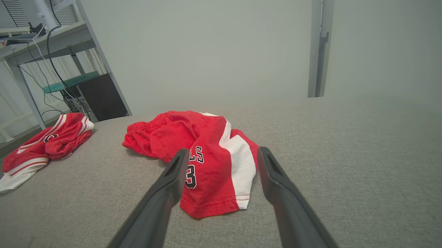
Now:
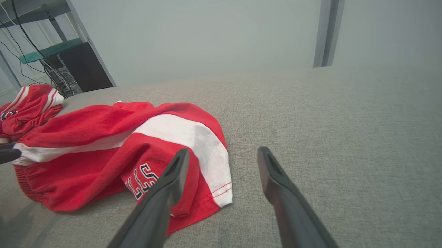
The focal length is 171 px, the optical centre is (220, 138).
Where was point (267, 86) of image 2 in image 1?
[269, 114]
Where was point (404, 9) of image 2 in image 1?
[382, 47]
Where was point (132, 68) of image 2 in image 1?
[148, 98]
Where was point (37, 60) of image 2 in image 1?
[58, 90]
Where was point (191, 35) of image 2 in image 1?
[201, 71]
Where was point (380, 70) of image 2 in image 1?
[361, 99]
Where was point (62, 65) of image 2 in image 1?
[80, 95]
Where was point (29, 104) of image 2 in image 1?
[68, 129]
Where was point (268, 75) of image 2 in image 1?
[270, 105]
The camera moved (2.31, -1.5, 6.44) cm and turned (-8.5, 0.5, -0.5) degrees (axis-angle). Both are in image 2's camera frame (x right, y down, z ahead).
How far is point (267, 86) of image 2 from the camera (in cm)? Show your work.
Same point in image 1: (269, 114)
Lens distortion: small
Corrected for the turn = (269, 114) rotated by (8.5, -0.5, 0.5) degrees = (269, 88)
Parallax in x = 269 - 267 = 2 px, too small to triangulate
Depth ≈ 31.9 cm
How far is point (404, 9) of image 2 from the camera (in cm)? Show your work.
Same point in image 1: (382, 47)
Lens distortion: too large to triangulate
Depth ≈ 47.4 cm
